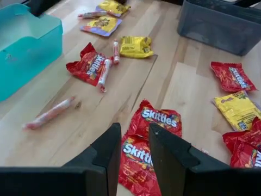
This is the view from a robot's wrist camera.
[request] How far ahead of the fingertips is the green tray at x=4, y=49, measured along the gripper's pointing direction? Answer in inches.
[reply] That'd be 10.9 inches.
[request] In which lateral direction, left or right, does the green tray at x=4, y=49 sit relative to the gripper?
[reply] I'm going with left.
